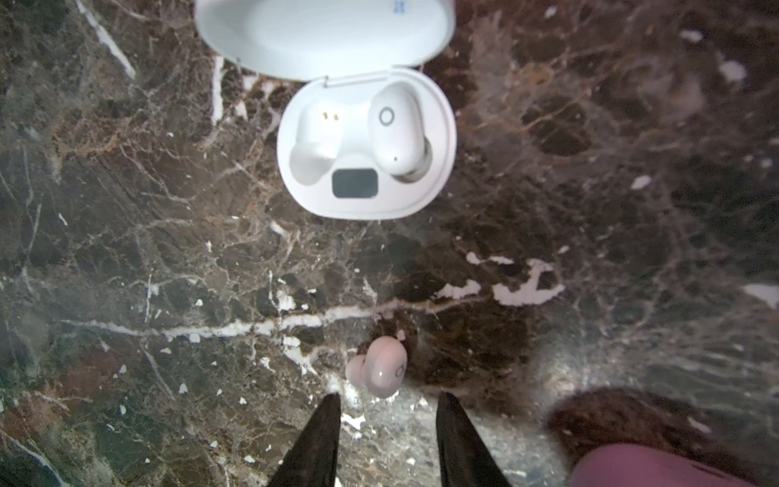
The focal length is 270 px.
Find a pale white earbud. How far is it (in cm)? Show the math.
Position in the image: (396, 129)
Edge pixels: (370, 134), (422, 125)
Size in pixels = √((422 − 370)² + (134 − 125)²) = 53 px
Real size ≈ 1.4 cm
Depth = focal length × real size ÷ size in pixels = 270 × 1.4 ÷ 53 = 7.1 cm
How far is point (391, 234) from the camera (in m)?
0.104
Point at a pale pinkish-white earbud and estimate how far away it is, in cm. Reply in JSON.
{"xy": [377, 369], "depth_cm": 10.2}
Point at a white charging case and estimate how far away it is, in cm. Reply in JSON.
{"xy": [345, 46], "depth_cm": 7.8}
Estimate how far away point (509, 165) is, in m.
0.087
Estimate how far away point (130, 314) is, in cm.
16.5
